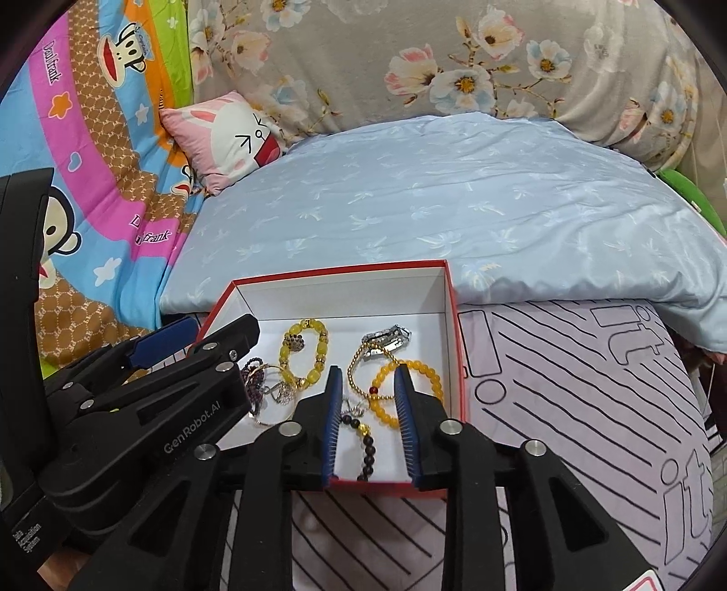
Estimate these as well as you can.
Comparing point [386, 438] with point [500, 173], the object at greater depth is point [500, 173].
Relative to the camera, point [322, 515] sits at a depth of sixteen centimetres.
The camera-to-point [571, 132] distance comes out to sixty-three centimetres.
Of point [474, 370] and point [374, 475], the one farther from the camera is point [474, 370].
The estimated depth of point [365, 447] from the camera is twenty centimetres.
